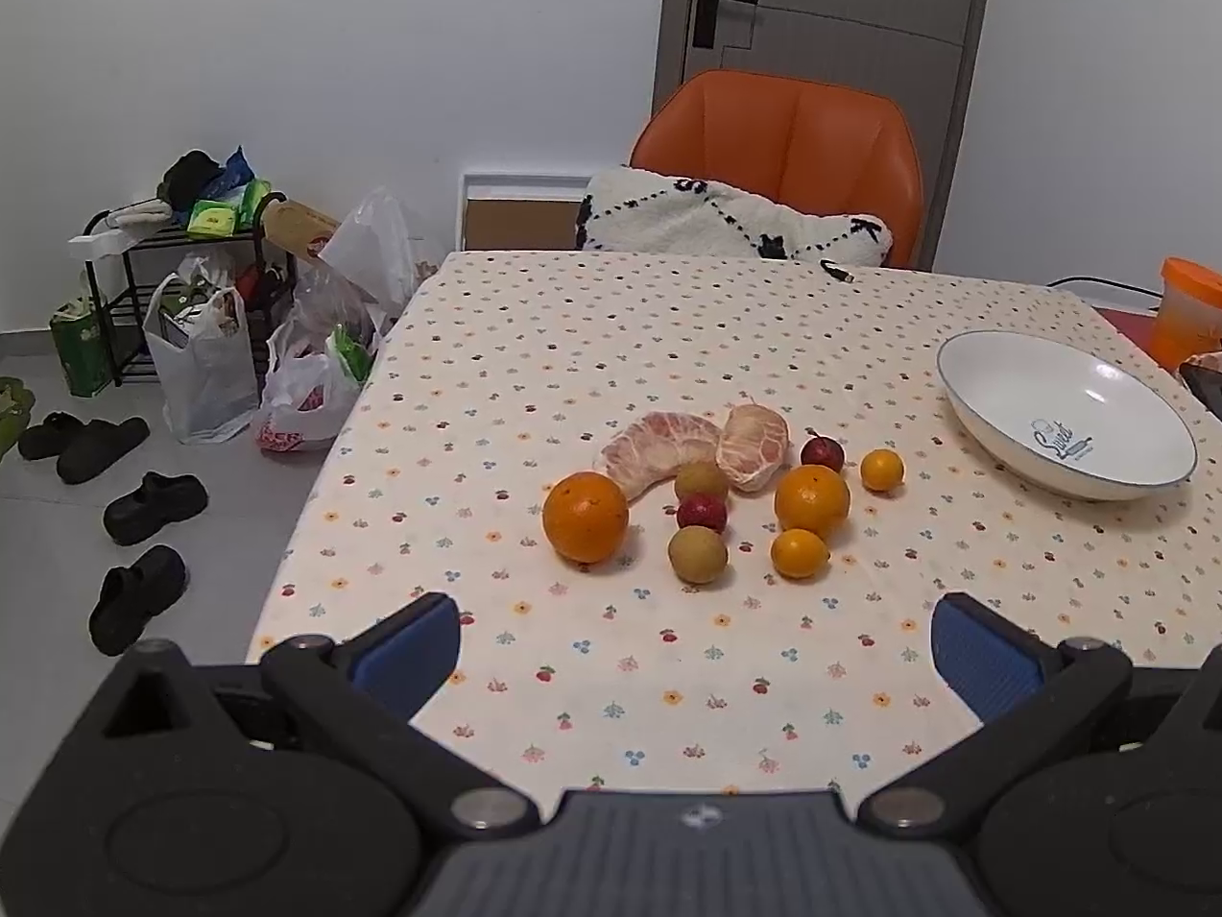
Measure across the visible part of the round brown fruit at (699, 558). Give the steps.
Real size ≈ 2.8 cm
Opposite edges: (684, 528), (711, 581)
Size in pixels = sqrt((711 - 684)^2 + (581 - 528)^2) = 59 px
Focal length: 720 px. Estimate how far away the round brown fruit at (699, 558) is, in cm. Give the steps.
Depth = focal length * real size / size in pixels = 720 * 2.8 / 59 = 34.2 cm
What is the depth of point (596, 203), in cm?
105.4
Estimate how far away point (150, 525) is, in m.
1.190
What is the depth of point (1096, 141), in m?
1.302
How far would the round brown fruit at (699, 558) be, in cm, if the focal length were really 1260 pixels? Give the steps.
Depth = focal length * real size / size in pixels = 1260 * 2.8 / 59 = 59.8 cm
